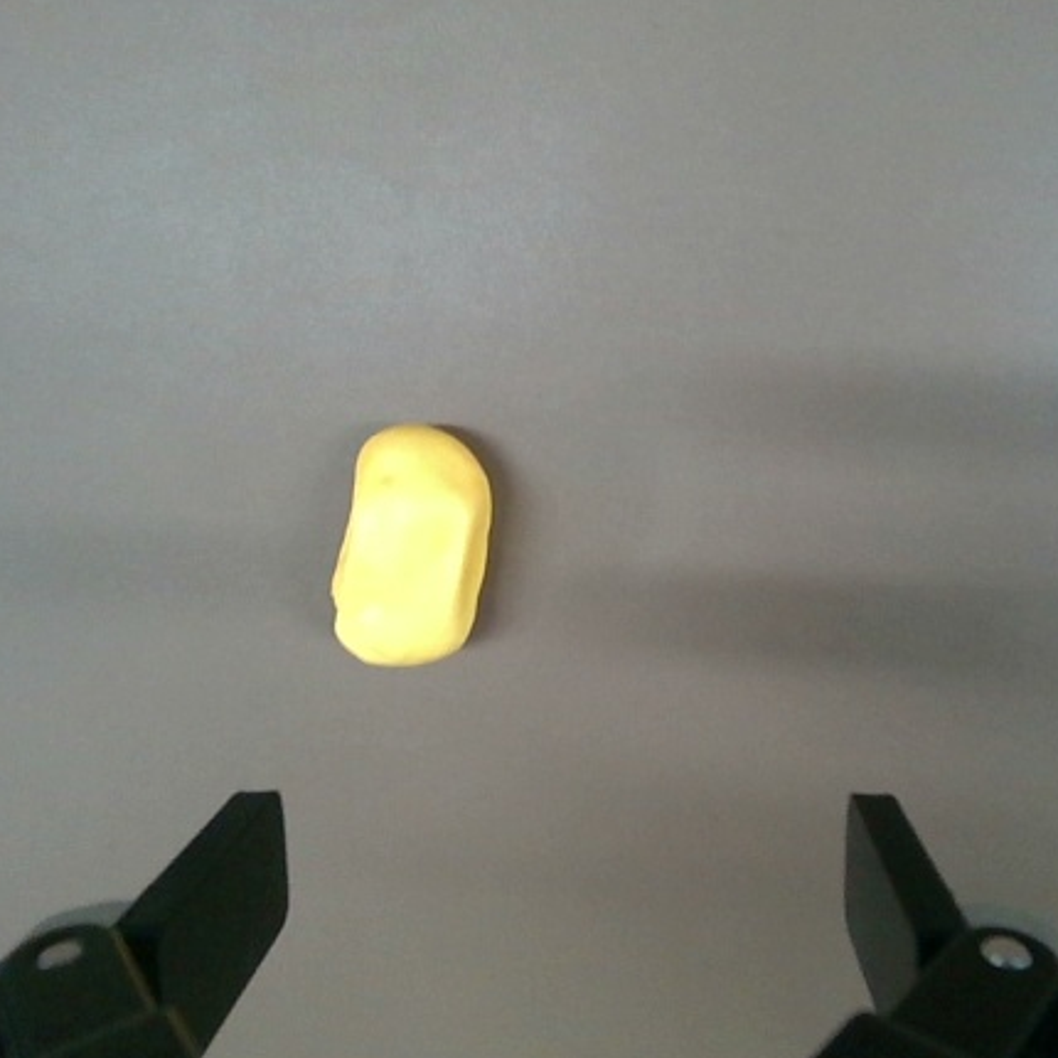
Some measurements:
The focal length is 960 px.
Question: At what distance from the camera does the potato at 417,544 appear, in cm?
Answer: around 33.9 centimetres

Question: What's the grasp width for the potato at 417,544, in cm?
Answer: around 5.2 centimetres

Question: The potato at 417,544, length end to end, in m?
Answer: around 0.089 metres

